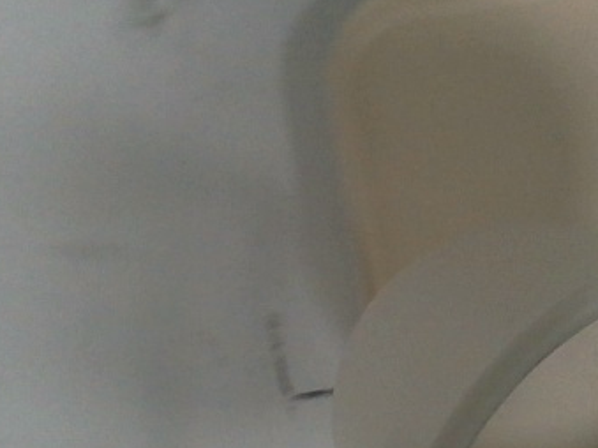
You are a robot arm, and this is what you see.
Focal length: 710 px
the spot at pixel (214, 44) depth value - 10.0 inches
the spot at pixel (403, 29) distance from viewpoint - 10.0 inches
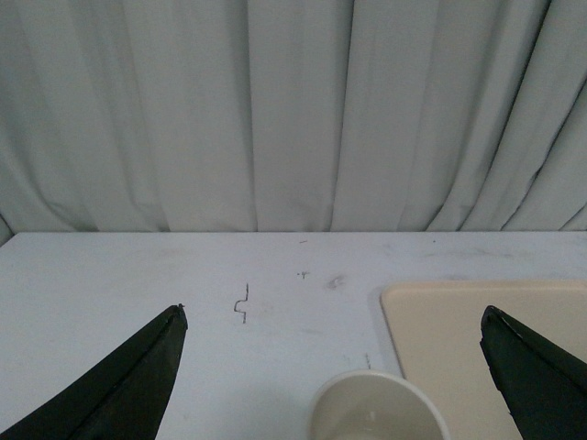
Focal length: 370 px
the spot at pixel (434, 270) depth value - 20.6 inches
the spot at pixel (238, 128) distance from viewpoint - 19.2 inches
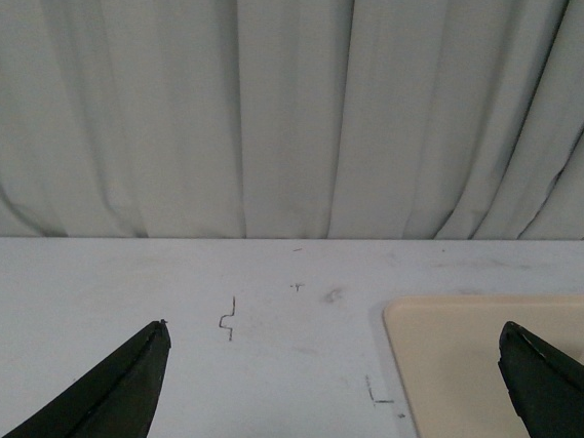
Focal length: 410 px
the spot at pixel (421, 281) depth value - 20.7 inches
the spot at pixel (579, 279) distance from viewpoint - 21.2 inches
